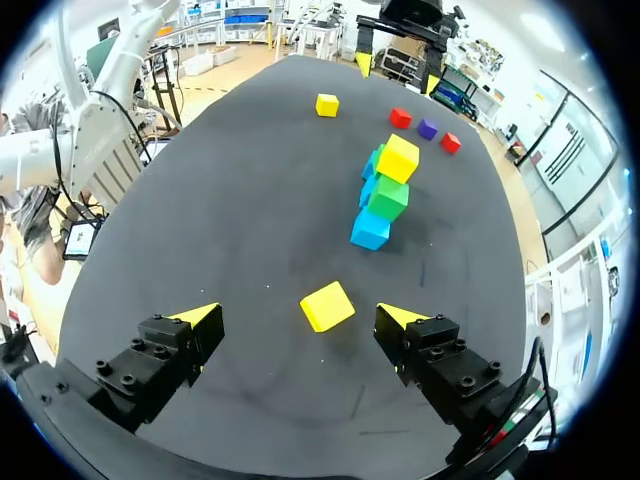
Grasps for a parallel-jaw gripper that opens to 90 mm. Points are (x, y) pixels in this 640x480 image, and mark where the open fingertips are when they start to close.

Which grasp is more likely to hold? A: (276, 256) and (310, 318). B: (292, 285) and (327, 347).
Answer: B

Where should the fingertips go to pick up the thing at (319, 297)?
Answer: [[296, 323], [348, 295]]

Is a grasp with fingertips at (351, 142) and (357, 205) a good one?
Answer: No

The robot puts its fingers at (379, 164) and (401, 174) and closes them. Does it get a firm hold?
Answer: No

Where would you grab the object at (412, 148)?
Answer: [[357, 165], [421, 189]]

